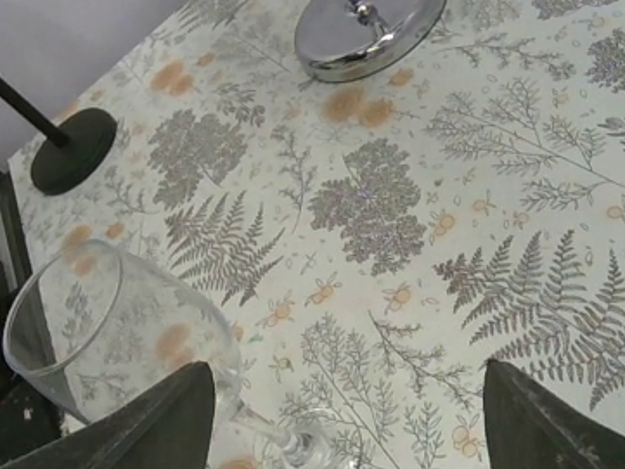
- Check if the surface at (104, 398) is closer to camera than the surface at (26, 255). Answer yes or no.
- Yes.
- checking depth order, the surface at (160, 45) or the surface at (329, 411) nearer the camera?
- The surface at (329, 411).
- Which has the larger distance to the camera, the surface at (338, 135) or the surface at (508, 120)?
- The surface at (338, 135).
- Please tell me the depth of the surface at (584, 397) as seen from the camera. [centimeters]
- ~34 cm.
- Please determine how far apart the surface at (329, 411) and the surface at (584, 397) are. [centimeters]
- ~15 cm.
